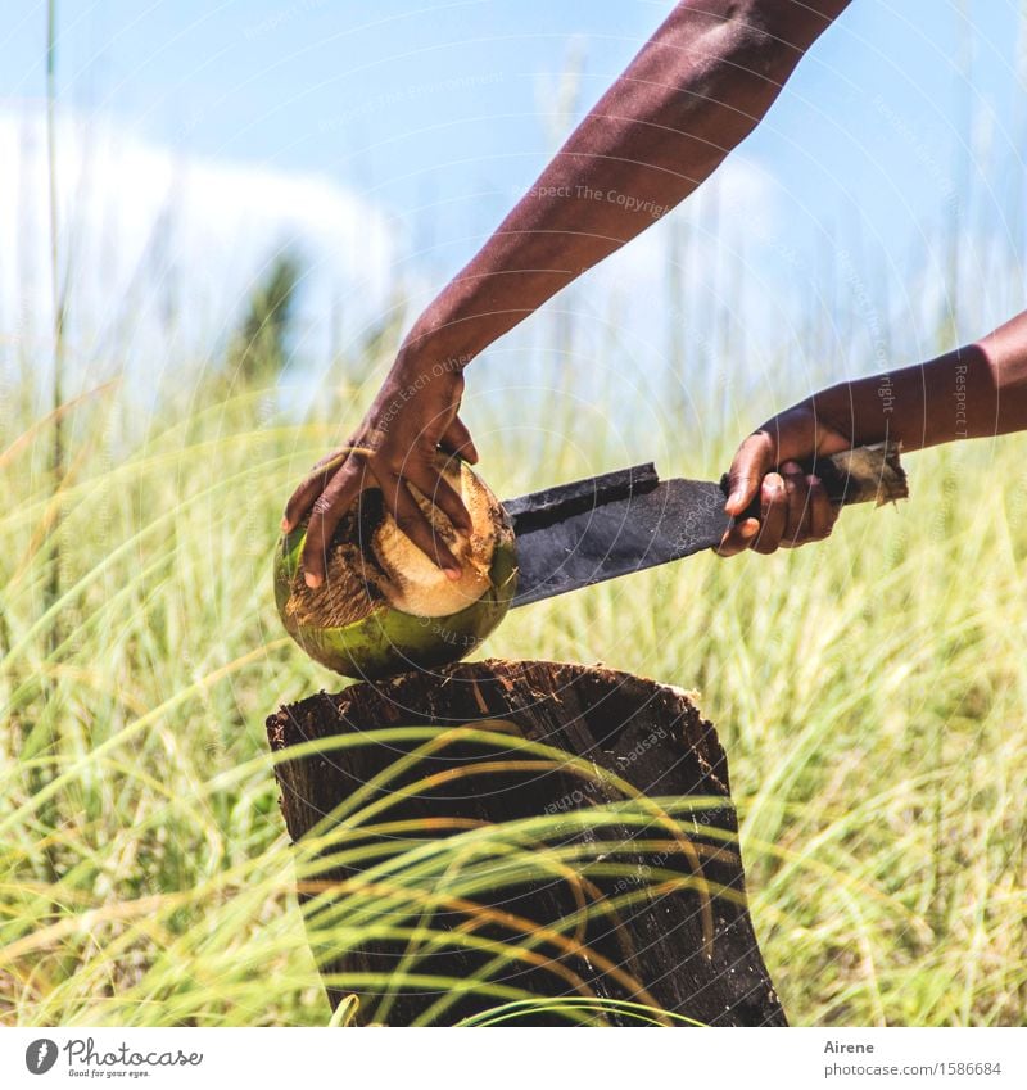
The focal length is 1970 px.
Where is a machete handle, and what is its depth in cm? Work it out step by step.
Location: (853, 476)
Edges: (725, 494), (903, 469)
Size in pixels = sqrt((903 - 725)**2 + (494 - 469)**2) = 180 px
Actual size ~ 15.5 cm
Depth = focal length * actual size / size in pixels = 1970 * 15.5 / 180 = 169.6 cm
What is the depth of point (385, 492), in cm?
148.8
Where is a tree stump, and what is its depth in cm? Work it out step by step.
Location: (521, 849)
Edges: (279, 779), (749, 918)
Size in pixels = sqrt((749 - 279)**2 + (918 - 779)**2) = 490 px
Actual size ~ 39.3 cm
Depth = focal length * actual size / size in pixels = 1970 * 39.3 / 490 = 158.0 cm
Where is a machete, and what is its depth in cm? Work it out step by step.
Location: (657, 519)
Edges: (519, 550), (900, 465)
Size in pixels = sqrt((900 - 519)**2 + (550 - 465)**2) = 390 px
Actual size ~ 32.3 cm
Depth = focal length * actual size / size in pixels = 1970 * 32.3 / 390 = 163.2 cm
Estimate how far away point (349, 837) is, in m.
1.577
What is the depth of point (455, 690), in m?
1.542
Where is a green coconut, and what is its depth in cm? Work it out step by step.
Location: (401, 586)
Edges: (285, 627), (511, 545)
Size in pixels = sqrt((511 - 285)**2 + (627 - 545)**2) = 240 px
Actual size ~ 18.3 cm
Depth = focal length * actual size / size in pixels = 1970 * 18.3 / 240 = 150.2 cm
